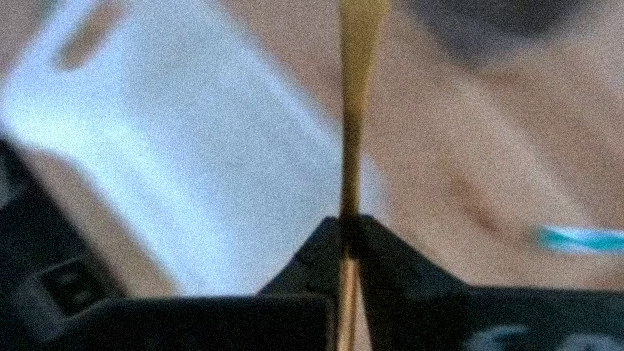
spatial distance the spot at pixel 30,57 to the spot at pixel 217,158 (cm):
19.3
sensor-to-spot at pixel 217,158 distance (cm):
24.5
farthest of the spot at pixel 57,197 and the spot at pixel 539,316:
spot at pixel 57,197
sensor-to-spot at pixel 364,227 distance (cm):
9.3
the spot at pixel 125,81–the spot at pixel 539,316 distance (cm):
29.7
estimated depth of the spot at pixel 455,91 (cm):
21.1
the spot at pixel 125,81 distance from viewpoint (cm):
25.3
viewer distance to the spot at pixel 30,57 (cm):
27.1
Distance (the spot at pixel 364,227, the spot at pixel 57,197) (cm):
30.8
